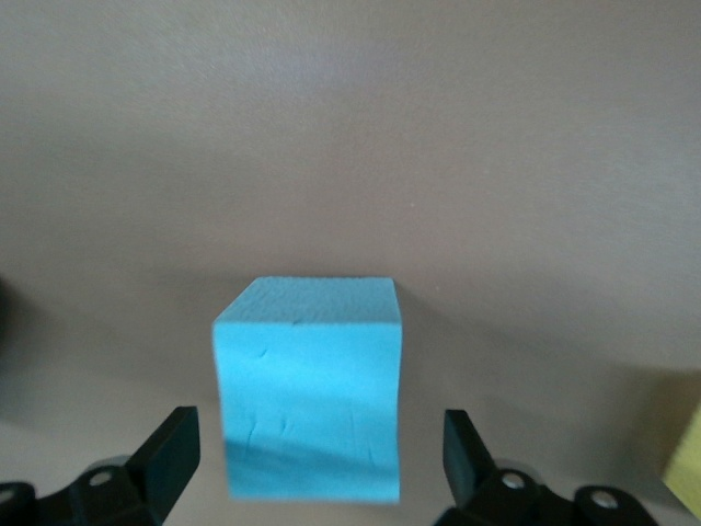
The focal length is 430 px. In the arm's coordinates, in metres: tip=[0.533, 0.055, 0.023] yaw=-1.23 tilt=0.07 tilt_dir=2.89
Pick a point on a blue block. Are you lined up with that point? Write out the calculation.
Blue block: at (310, 384)
Where the gripper would land: (325, 419)
Gap right in the image ≈ -0.001 m
Gap up in the image ≈ 0.028 m
Image right, in the arm's axes = (cos(yaw), sin(yaw)) = (cos(-1.23), sin(-1.23)) = (0.334, -0.942)
Image up, in the arm's axes = (-sin(yaw), cos(yaw)) = (0.942, 0.334)
Move = gap right × image right + gap up × image up = -0.001 × (0.334, -0.942) + 0.028 × (0.942, 0.334) = (0.026, 0.010) m
Goal = tip + move = (0.533, 0.055) + (0.026, 0.010) = (0.559, 0.065) m
Length of the move = √(0.026² + 0.010²) = 0.028 m
Lined up (within 0.02 m)? 0.028 ≥ 0.02, so no
